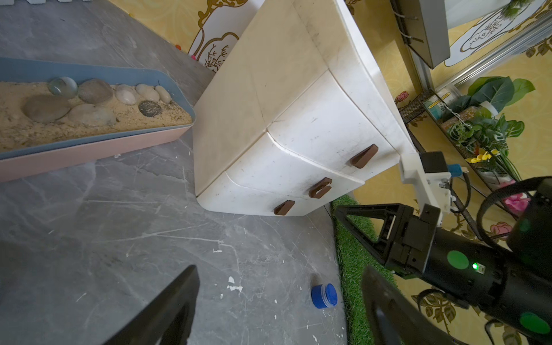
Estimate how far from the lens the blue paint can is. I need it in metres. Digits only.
0.330
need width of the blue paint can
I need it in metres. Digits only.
0.045
